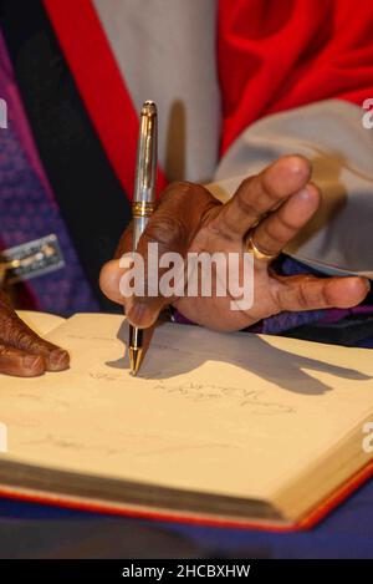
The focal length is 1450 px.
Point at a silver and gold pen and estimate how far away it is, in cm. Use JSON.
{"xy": [143, 206], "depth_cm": 72.3}
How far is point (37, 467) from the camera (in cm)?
58.8
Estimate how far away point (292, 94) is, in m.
0.919
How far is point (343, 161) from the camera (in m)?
0.858
